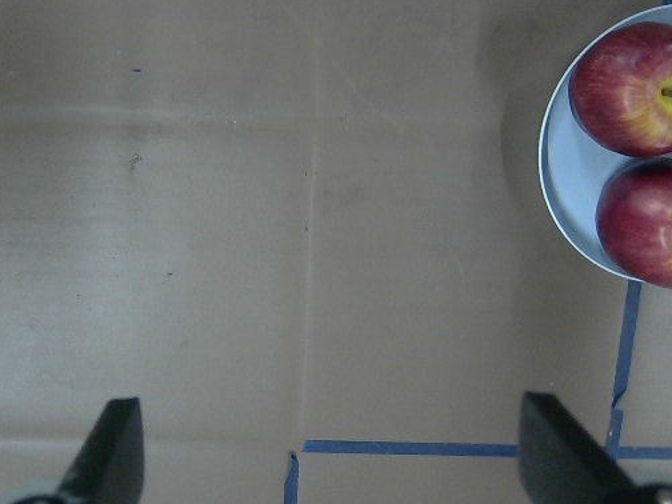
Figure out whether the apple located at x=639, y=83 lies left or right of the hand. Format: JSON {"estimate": "right"}
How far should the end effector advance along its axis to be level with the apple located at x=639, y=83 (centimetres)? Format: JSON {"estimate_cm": 19.6}
